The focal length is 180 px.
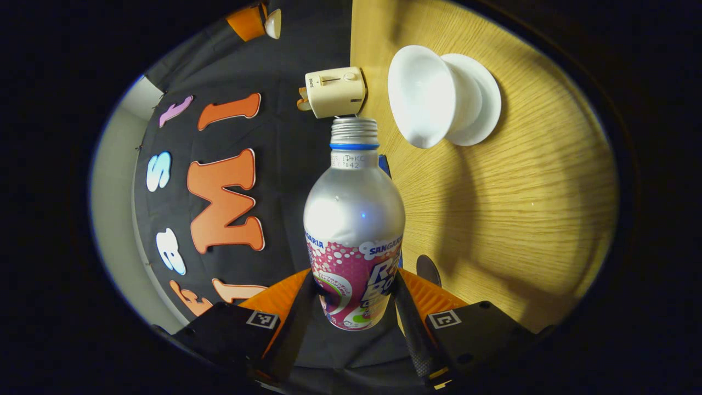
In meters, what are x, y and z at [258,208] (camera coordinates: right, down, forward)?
(-0.270, 0.028, 0.463)

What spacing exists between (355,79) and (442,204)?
386mm

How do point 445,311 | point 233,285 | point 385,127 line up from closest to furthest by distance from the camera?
point 445,311, point 385,127, point 233,285

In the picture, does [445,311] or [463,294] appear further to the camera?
[463,294]

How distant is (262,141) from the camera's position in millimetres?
497

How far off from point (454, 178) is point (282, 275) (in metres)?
0.491

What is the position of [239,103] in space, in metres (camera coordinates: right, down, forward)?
(-0.400, -0.393, 0.444)

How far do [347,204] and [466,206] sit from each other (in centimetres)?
11.7

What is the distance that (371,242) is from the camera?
3.05 inches

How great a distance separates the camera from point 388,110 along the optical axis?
0.272 m

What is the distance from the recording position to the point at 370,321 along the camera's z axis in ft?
0.376

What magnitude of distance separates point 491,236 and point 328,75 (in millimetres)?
476

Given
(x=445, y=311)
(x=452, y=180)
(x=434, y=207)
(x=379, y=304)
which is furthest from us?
(x=434, y=207)

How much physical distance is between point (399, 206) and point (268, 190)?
47.7 cm

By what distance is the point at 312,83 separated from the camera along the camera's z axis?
1.096 feet

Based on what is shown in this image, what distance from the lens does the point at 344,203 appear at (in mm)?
78

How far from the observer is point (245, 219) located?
448 mm

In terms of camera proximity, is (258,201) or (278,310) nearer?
(278,310)

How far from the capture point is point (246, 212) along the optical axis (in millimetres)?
454

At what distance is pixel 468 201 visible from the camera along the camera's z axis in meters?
0.129

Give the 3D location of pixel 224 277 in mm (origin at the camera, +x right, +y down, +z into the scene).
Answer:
(-404, 283, 400)

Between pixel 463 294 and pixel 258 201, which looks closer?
pixel 463 294

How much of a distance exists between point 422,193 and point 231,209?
0.514m
